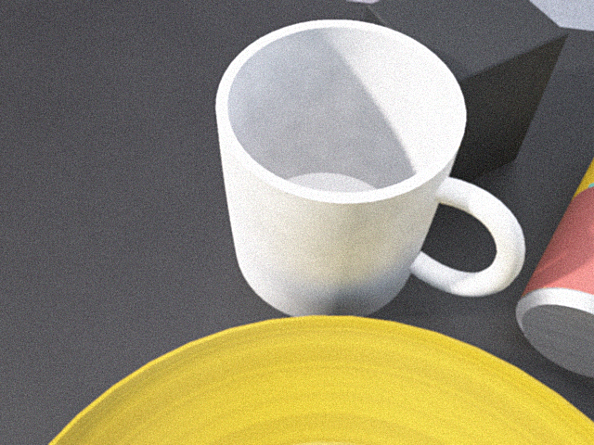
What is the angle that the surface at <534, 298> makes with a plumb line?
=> 18 deg
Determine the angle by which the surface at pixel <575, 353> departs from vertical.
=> 0 deg
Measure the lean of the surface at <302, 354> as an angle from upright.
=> 56 deg
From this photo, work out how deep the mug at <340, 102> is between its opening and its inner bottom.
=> 9.1 centimetres
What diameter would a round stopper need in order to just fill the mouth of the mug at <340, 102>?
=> 8.4 centimetres
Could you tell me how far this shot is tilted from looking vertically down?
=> 35 deg
